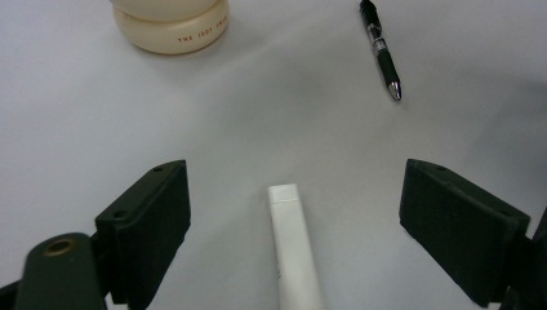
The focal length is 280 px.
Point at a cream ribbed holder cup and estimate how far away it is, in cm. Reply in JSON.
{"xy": [168, 26], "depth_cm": 22.8}
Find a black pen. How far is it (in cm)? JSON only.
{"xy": [369, 16], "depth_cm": 29.6}
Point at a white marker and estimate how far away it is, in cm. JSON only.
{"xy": [301, 296], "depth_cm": 14.0}
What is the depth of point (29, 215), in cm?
17.4
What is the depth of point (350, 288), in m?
0.16
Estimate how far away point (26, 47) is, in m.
0.25
